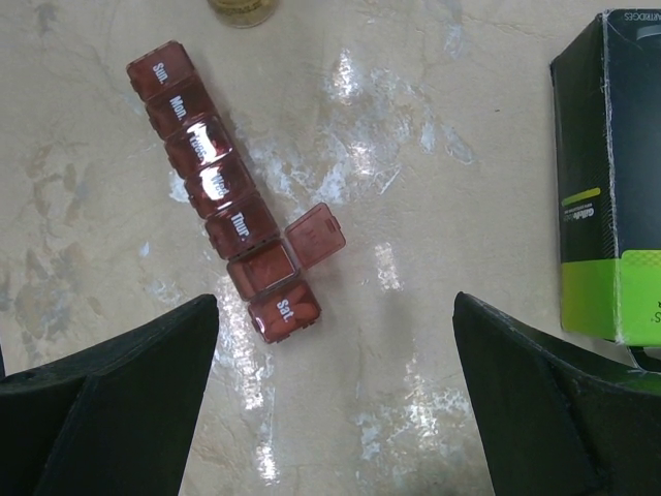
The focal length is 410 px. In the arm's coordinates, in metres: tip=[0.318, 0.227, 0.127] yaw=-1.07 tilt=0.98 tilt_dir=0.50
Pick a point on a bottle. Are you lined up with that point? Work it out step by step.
Bottle: at (251, 16)
Where the gripper would land if lowered vertically: (338, 300)
Offset right in the picture ≈ -0.060 m
Offset up in the picture ≈ 0.196 m
Picture right, in the arm's axes = (cos(yaw), sin(yaw)) = (cos(-1.07), sin(-1.07)) = (0.480, -0.877)
Picture up, in the arm's axes = (-sin(yaw), cos(yaw)) = (0.877, 0.480)
Move = offset right × picture right + offset up × picture up = -0.060 × (0.480, -0.877) + 0.196 × (0.877, 0.480) = (0.143, 0.147) m
Target = tip + move = (0.318, 0.227) + (0.143, 0.147) = (0.461, 0.374) m
Length of the move = √(0.143² + 0.147²) = 0.205 m
Lined up (within 0.02 m)? 0.205 ≥ 0.02, so no
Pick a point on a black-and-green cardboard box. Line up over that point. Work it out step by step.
Black-and-green cardboard box: at (606, 74)
Where the gripper would land if lowered vertically: (338, 300)
Offset right in the picture ≈ 0.146 m
Offset up in the picture ≈ 0.122 m
Picture right, in the arm's axes = (cos(yaw), sin(yaw)) = (cos(-1.07), sin(-1.07)) = (0.480, -0.877)
Picture up, in the arm's axes = (-sin(yaw), cos(yaw)) = (0.877, 0.480)
Move = offset right × picture right + offset up × picture up = 0.146 × (0.480, -0.877) + 0.122 × (0.877, 0.480) = (0.177, -0.069) m
Target = tip + move = (0.318, 0.227) + (0.177, -0.069) = (0.495, 0.158) m
Length of the move = √(0.177² + (-0.069)²) = 0.190 m
Lined up before the move (within 0.02 m)? 0.190 ≥ 0.02, so no
